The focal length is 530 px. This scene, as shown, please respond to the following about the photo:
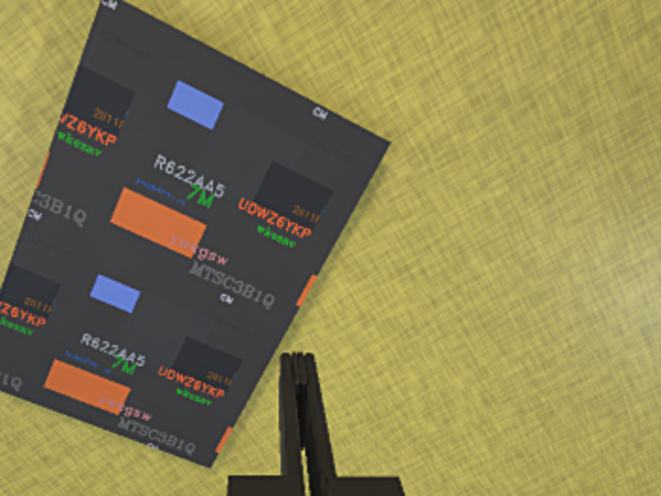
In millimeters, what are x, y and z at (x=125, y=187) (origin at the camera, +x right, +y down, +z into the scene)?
(-83, -24, 208)

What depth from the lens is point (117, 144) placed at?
0.665ft

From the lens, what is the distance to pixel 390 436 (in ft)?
0.908

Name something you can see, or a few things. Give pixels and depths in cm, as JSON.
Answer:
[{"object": "book", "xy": [170, 236], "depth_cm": 21.7}]

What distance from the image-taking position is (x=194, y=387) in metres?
0.239

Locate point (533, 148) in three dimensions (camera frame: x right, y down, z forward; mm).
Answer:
(85, -42, 242)

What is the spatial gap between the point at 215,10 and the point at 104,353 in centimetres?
15.1

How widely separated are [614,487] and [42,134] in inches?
13.46

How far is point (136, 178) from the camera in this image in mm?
208

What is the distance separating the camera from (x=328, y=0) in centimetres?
21.2

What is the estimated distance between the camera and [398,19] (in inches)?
8.60

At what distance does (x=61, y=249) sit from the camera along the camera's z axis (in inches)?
8.30

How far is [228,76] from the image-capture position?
0.203 metres
